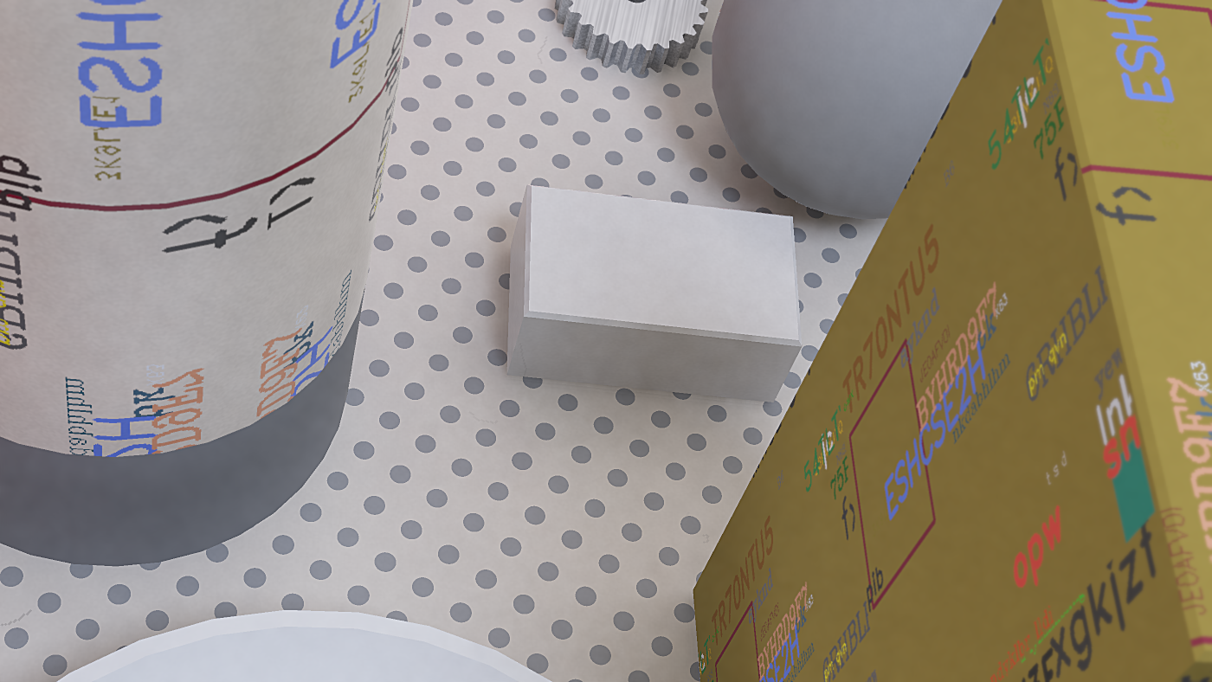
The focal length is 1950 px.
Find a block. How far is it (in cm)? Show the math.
Pixel: (652, 295)
Endpoints: (510, 279), (798, 308)
Size in the image = √((798 − 510)² + (308 − 279)²) = 289 px
Physical size ≈ 5.8 cm
Distance from the camera = focal length × physical size / size in the image = 1950 × 5.8 / 289 = 39.1 cm
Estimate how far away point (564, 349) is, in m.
0.38
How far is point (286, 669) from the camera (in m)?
0.33
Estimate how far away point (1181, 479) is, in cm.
19.1
